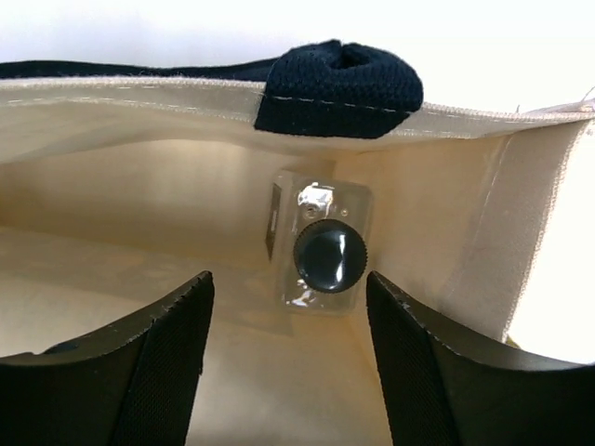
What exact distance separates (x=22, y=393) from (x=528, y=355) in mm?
86

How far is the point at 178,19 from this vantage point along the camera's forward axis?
0.31 m

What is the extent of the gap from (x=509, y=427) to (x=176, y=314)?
8.1 cm

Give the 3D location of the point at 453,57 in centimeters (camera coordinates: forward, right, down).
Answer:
(34.8, 15.0, -16.3)

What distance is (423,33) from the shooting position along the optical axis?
341 millimetres

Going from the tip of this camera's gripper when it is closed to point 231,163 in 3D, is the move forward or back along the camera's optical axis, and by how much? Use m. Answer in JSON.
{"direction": "forward", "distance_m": 0.158}

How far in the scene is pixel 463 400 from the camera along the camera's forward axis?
0.208 ft

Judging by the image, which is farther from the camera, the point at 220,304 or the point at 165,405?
the point at 220,304

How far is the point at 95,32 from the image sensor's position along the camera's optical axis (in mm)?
301

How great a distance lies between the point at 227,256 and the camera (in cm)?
32.0

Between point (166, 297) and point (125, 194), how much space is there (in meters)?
0.23

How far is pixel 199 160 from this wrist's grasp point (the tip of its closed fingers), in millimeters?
190

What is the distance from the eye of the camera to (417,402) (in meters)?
0.09

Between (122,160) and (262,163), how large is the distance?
0.382 feet

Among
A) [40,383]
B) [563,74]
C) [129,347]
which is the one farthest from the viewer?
[563,74]

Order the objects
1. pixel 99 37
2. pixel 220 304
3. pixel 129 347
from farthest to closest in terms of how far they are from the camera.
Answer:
pixel 99 37, pixel 220 304, pixel 129 347

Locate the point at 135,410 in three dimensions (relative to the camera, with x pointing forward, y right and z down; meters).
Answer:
(0.076, -0.034, 0.039)

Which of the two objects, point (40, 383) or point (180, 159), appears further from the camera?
point (180, 159)

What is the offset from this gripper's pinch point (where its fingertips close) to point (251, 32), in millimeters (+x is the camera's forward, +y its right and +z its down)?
(170, -37, -190)

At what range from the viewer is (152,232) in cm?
31.4

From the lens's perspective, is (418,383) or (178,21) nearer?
(418,383)

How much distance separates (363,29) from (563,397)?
1.155 feet

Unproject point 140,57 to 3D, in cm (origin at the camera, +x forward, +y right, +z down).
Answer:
(30.9, -13.4, -14.5)

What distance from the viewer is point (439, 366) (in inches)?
2.90

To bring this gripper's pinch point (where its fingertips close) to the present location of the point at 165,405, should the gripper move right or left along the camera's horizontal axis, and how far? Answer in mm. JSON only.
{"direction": "left", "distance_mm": 30}

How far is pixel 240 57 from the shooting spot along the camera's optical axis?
32.1 centimetres

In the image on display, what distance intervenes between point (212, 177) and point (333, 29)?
17.3 centimetres
